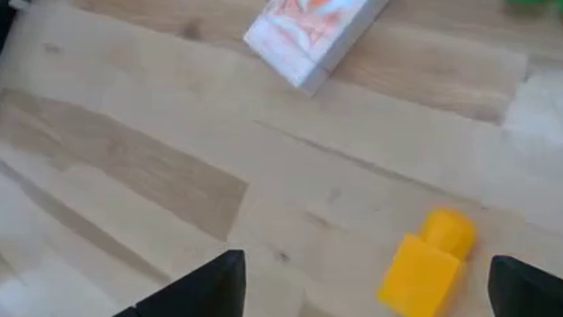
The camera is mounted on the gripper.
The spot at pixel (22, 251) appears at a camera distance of 45 cm.
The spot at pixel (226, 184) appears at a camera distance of 34 cm.
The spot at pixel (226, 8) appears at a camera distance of 38 cm.
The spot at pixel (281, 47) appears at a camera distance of 31 cm.
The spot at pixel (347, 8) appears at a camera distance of 29 cm.
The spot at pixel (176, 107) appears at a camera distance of 38 cm.
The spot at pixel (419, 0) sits 28 cm from the camera.
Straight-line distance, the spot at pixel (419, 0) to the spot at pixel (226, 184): 18 cm.
